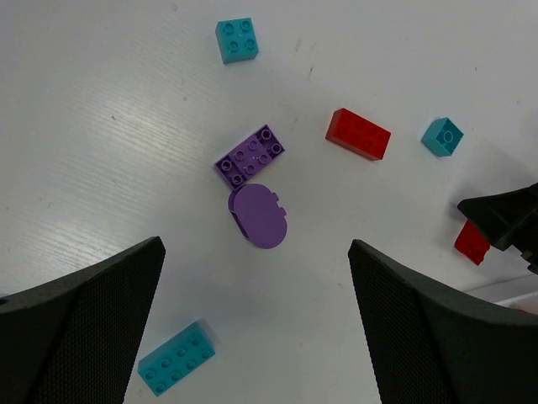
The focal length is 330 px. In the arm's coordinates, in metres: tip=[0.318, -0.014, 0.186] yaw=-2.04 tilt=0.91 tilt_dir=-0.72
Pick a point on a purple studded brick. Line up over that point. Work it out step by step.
Purple studded brick: at (250, 156)
Where the gripper would land: (207, 219)
Gap right in the picture: about 0.036 m
Gap up in the picture: about 0.060 m
Picture right, in the arm's axes = (cos(yaw), sin(yaw)) = (cos(-2.04), sin(-2.04)) = (-0.452, -0.892)
Picture up, in the arm's axes = (-sin(yaw), cos(yaw)) = (0.892, -0.452)
Move = gap right * picture right + gap up * picture up = 0.036 * (-0.452, -0.892) + 0.060 * (0.892, -0.452) = (0.037, -0.059) m
Goal = tip + move = (0.318, -0.014) + (0.037, -0.059) = (0.355, -0.073) m
Distance to move = sqrt(0.037^2 + (-0.059)^2) = 0.070 m
Already lined up (within 0.02 m)? 0.070 >= 0.02, so no
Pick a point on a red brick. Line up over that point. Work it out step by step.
Red brick: at (358, 133)
Where the gripper would land: (207, 219)
Gap right in the picture: about 0.148 m
Gap up in the picture: about 0.090 m
Picture right, in the arm's axes = (cos(yaw), sin(yaw)) = (cos(-2.04), sin(-2.04)) = (-0.452, -0.892)
Picture up, in the arm's axes = (-sin(yaw), cos(yaw)) = (0.892, -0.452)
Move = gap right * picture right + gap up * picture up = 0.148 * (-0.452, -0.892) + 0.090 * (0.892, -0.452) = (0.013, -0.173) m
Goal = tip + move = (0.318, -0.014) + (0.013, -0.173) = (0.331, -0.187) m
Distance to move = sqrt(0.013^2 + (-0.173)^2) = 0.173 m
Already lined up (within 0.02 m)? 0.173 >= 0.02, so no
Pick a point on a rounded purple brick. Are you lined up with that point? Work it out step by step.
Rounded purple brick: at (259, 215)
Where the gripper would land: (207, 219)
Gap right in the picture: about 0.043 m
Gap up in the picture: about 0.006 m
Picture right, in the arm's axes = (cos(yaw), sin(yaw)) = (cos(-2.04), sin(-2.04)) = (-0.452, -0.892)
Picture up, in the arm's axes = (-sin(yaw), cos(yaw)) = (0.892, -0.452)
Move = gap right * picture right + gap up * picture up = 0.043 * (-0.452, -0.892) + 0.006 * (0.892, -0.452) = (-0.014, -0.041) m
Goal = tip + move = (0.318, -0.014) + (-0.014, -0.041) = (0.304, -0.055) m
Distance to move = sqrt((-0.014)^2 + (-0.041)^2) = 0.043 m
Lined up (within 0.02 m)? 0.043 >= 0.02, so no
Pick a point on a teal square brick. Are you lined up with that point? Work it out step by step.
Teal square brick: at (237, 39)
Where the gripper would land: (207, 219)
Gap right in the picture: about 0.021 m
Gap up in the picture: about 0.164 m
Picture right, in the arm's axes = (cos(yaw), sin(yaw)) = (cos(-2.04), sin(-2.04)) = (-0.452, -0.892)
Picture up, in the arm's axes = (-sin(yaw), cos(yaw)) = (0.892, -0.452)
Move = gap right * picture right + gap up * picture up = 0.021 * (-0.452, -0.892) + 0.164 * (0.892, -0.452) = (0.137, -0.093) m
Goal = tip + move = (0.318, -0.014) + (0.137, -0.093) = (0.455, -0.107) m
Distance to move = sqrt(0.137^2 + (-0.093)^2) = 0.166 m
Lined up (within 0.02 m)? 0.166 >= 0.02, so no
